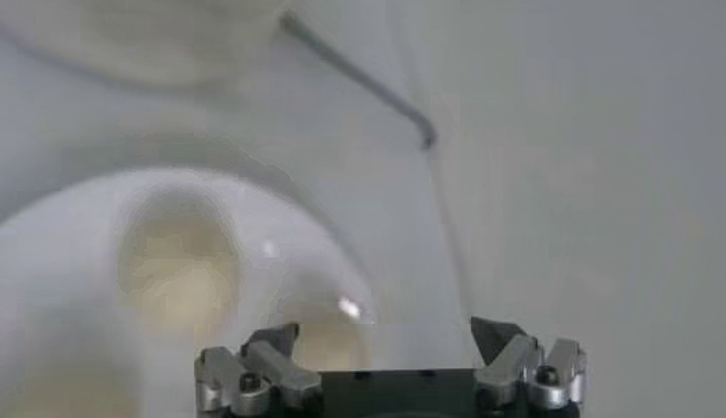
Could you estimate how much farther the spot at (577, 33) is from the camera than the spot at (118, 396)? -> roughly 167 mm
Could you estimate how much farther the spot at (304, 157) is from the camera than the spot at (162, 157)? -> roughly 94 mm
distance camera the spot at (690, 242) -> roughly 360 mm
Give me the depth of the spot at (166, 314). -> roughly 320 mm
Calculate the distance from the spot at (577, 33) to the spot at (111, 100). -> roughly 425 mm
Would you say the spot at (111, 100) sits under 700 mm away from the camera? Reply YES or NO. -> YES
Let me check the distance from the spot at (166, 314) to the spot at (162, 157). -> roughly 128 mm
